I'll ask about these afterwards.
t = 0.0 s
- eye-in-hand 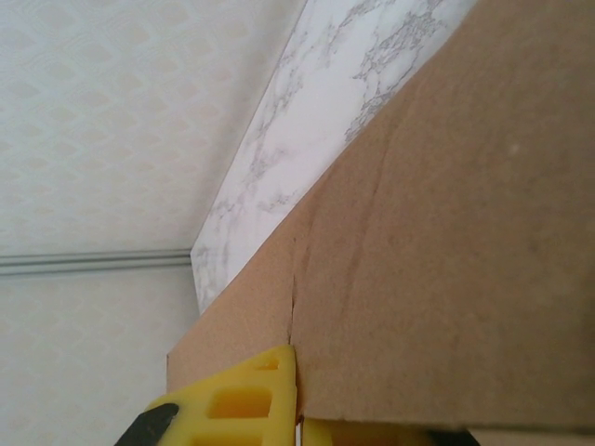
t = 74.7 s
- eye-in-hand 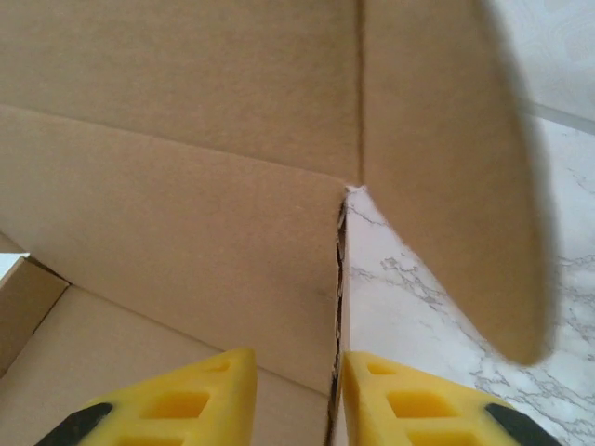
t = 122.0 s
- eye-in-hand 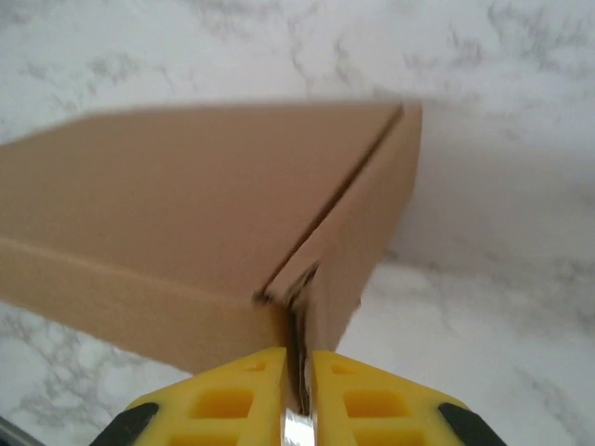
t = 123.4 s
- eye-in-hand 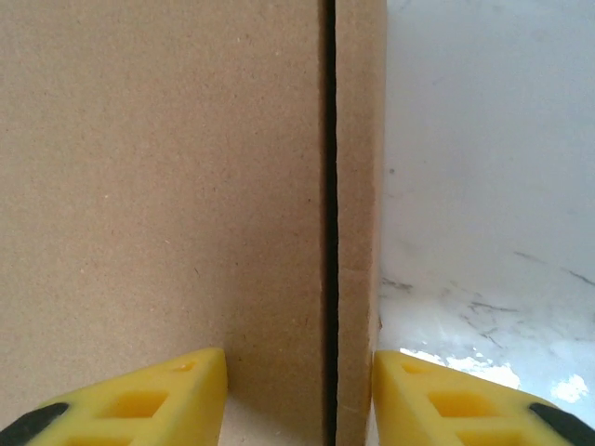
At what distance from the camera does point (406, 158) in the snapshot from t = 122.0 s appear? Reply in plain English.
Somewhere near 7.0 inches.
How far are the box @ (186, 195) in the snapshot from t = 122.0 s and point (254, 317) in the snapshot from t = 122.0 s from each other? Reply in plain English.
I get 2.6 inches.
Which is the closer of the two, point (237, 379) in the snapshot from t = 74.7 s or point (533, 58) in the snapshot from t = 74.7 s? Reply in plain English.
Point (237, 379) in the snapshot from t = 74.7 s, it seems.
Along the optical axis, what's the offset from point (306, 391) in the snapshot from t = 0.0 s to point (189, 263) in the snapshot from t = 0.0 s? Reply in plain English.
Point (189, 263) in the snapshot from t = 0.0 s is farther by 31.0 inches.
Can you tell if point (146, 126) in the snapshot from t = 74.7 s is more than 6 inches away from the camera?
No.
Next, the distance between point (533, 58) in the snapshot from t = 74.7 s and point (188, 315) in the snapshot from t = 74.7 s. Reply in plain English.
Best guess: 14.4 inches.
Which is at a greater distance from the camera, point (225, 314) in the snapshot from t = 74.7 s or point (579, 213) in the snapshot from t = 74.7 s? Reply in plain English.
That's point (579, 213) in the snapshot from t = 74.7 s.
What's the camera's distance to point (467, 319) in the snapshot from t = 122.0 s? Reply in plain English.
Around 7.8 inches.
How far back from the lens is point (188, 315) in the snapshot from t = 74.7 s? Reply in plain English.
9.4 inches.
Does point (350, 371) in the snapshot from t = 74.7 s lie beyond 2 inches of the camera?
Yes.
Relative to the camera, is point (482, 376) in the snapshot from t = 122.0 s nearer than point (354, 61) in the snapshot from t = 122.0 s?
Yes.
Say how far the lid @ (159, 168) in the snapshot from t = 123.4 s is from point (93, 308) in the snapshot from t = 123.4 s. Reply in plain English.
Estimated: 2.0 inches.
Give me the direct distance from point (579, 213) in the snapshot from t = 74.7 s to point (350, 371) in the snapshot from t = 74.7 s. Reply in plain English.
About 11.4 inches.
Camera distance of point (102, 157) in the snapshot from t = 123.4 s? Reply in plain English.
Maybe 4.0 inches.
